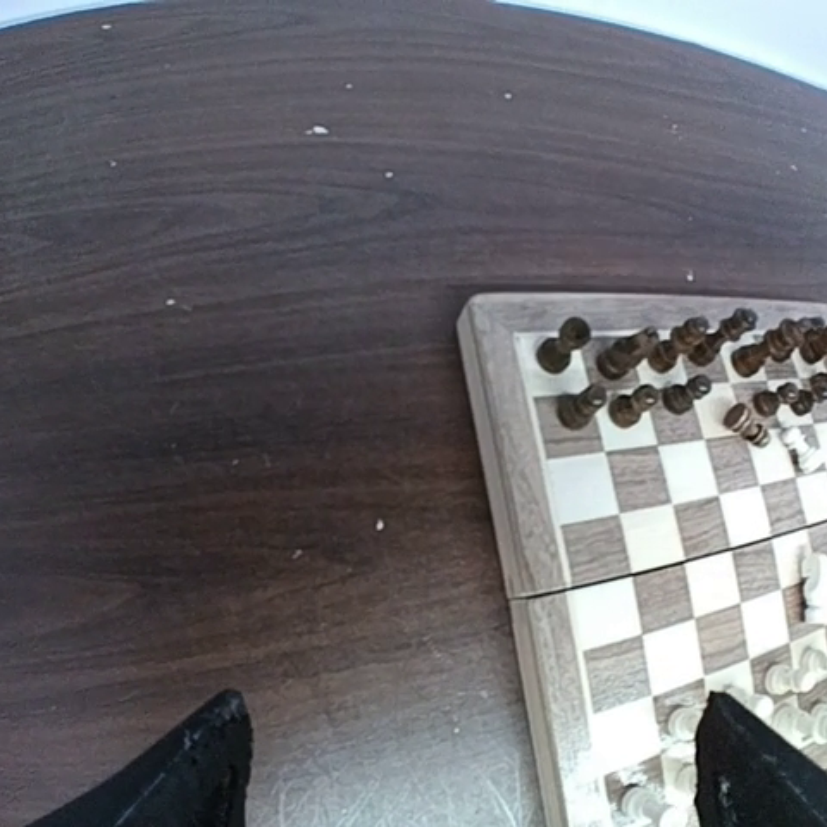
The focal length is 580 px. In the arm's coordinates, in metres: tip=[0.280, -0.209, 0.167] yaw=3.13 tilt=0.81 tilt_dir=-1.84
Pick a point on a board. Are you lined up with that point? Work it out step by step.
Board: at (655, 538)
Going straight down, the gripper lands at: (381, 672)
Gap right in the image: about 0.122 m
Gap up in the image: about 0.059 m
Image right, in the arm's axes = (cos(yaw), sin(yaw)) = (cos(3.13), sin(3.13)) = (-1.000, 0.012)
Image up, in the arm's axes = (-sin(yaw), cos(yaw)) = (-0.012, -1.000)
Move = gap right * image right + gap up * image up = 0.122 * (-1.000, 0.012) + 0.059 * (-0.012, -1.000) = (-0.123, -0.058) m
Target = tip + move = (0.280, -0.209) + (-0.123, -0.058) = (0.157, -0.267) m
Distance to move = sqrt((-0.123)^2 + (-0.058)^2) = 0.136 m
Lined up (within 0.02 m)? 0.136 >= 0.02, so no
